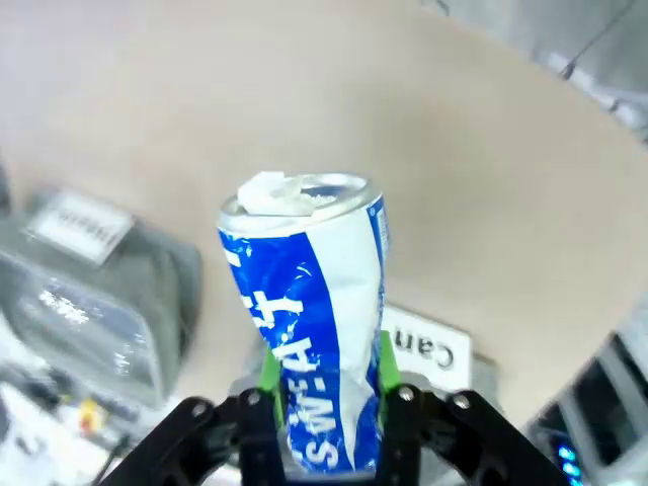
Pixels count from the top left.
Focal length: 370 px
Between the surface at 633,319 and the surface at 381,64, the distance is 155.7 centimeters.
The surface at 623,386 has a depth from the camera of 95.5 centimeters.
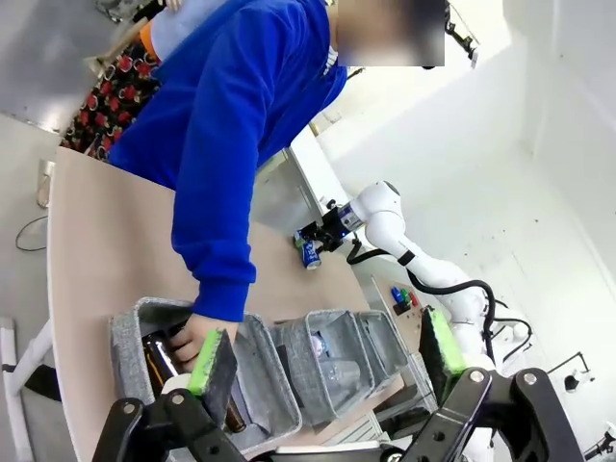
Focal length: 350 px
Between the surface at 452,224 and the surface at 20,219, the distance is 361.1 centimeters.
The surface at 38,404 has a depth from the camera of 79.7 centimeters.
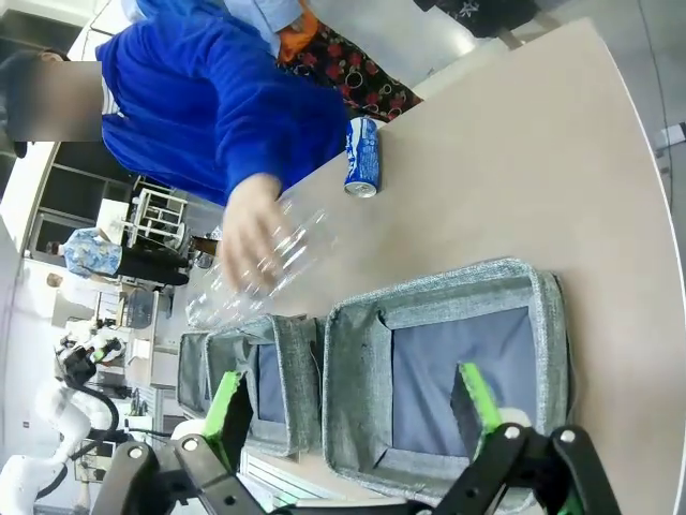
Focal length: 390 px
Between the surface at 59,230 and the surface at 16,248, the distance is 79.0 centimeters.
The surface at 147,73 has a depth from the camera of 66.0 centimeters.
